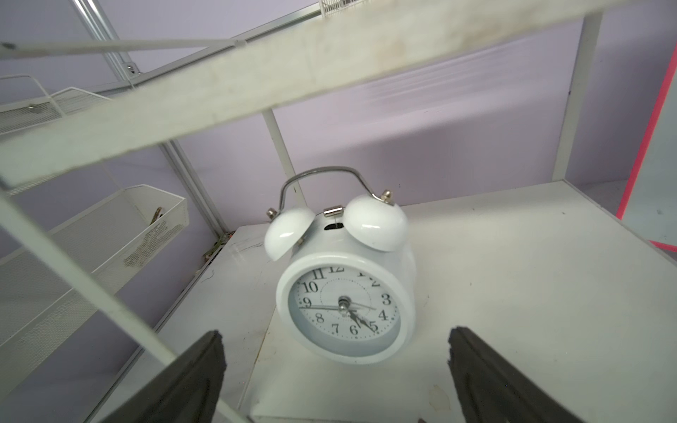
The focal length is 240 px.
Query: How distant is the round white twin-bell alarm clock near <343, 293> from the gripper fingertips (cm)? No need to be exact.
Result: 5
